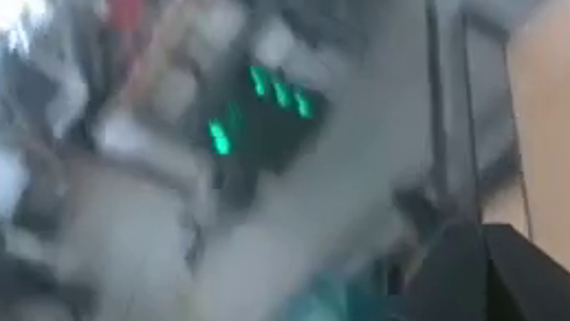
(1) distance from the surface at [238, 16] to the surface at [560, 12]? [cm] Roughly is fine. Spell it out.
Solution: Three hundred twenty centimetres.
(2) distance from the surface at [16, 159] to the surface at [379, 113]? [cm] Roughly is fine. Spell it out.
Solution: One hundred seventy-nine centimetres.
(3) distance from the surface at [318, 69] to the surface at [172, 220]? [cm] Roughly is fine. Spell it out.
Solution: One hundred twelve centimetres.
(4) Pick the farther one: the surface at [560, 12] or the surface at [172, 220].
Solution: The surface at [172, 220].
